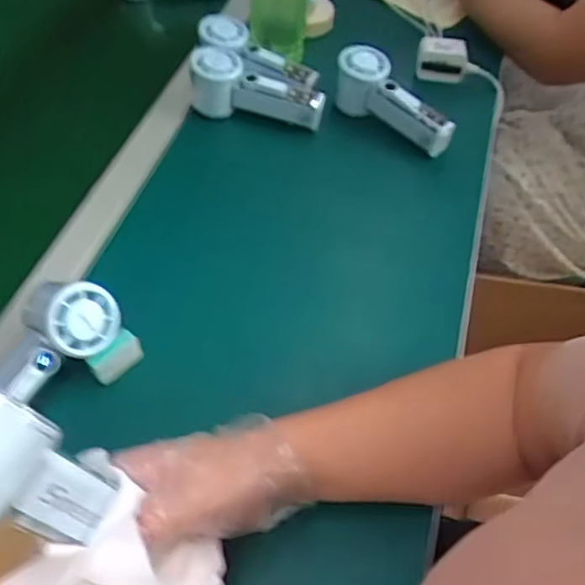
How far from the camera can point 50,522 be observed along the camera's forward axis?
0.308 meters

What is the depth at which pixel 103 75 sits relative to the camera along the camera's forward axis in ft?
3.526

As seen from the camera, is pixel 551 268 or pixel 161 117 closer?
pixel 161 117

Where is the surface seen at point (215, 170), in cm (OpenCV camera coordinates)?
(-9.2, -14.7, 73.4)

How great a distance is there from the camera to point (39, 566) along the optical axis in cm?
30.6

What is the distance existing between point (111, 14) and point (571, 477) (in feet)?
3.025

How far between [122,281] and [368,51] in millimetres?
427

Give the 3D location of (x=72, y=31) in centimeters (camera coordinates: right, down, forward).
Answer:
(-36.1, -42.9, 100.5)

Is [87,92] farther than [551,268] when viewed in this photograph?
Yes

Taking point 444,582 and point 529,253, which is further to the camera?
point 529,253

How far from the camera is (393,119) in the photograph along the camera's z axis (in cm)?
70.4

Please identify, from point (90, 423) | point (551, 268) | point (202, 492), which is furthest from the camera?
point (551, 268)

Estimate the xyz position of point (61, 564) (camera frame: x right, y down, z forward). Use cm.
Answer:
(-11.7, 13.8, 31.0)

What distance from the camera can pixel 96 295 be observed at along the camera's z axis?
1.560 ft

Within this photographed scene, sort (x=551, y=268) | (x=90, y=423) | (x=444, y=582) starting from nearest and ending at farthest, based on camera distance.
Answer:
(x=444, y=582), (x=90, y=423), (x=551, y=268)

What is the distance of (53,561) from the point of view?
1.012ft

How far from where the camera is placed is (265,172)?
74.1 centimetres

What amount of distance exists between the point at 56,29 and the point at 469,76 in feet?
2.208

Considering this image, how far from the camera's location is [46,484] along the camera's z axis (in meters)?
0.302

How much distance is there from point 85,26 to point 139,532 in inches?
35.47

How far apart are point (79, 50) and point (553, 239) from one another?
83.5cm

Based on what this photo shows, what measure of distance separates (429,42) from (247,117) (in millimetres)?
256

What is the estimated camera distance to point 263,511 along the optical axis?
14.27 inches
